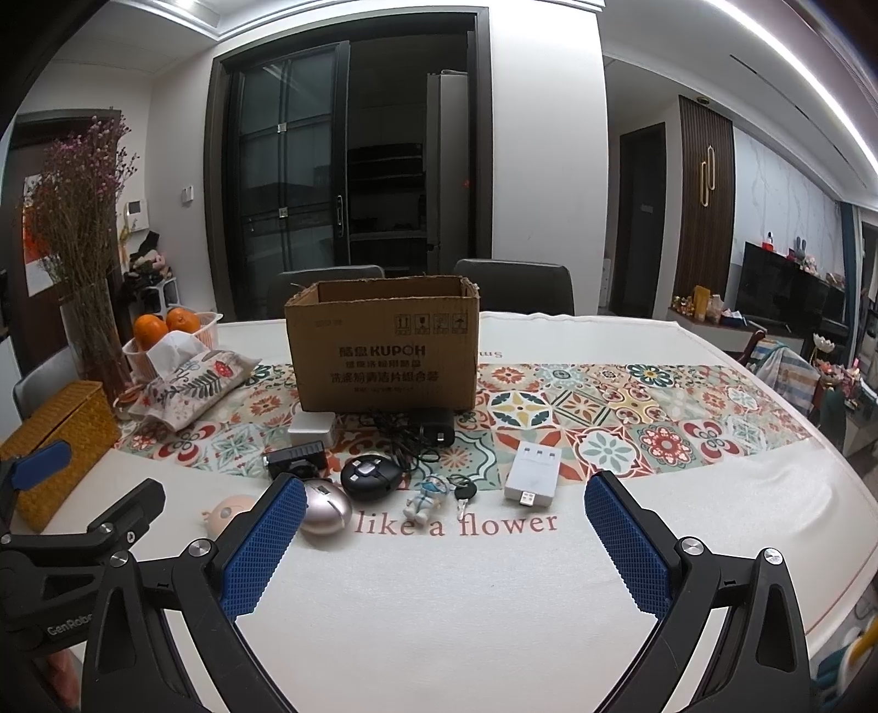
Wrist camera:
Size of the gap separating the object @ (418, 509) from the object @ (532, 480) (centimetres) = 5.3 cm
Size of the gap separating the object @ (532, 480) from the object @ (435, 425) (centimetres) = 7.2 cm
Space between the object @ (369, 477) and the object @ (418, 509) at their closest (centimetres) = 1.9 cm
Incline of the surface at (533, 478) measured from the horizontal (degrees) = 1 degree
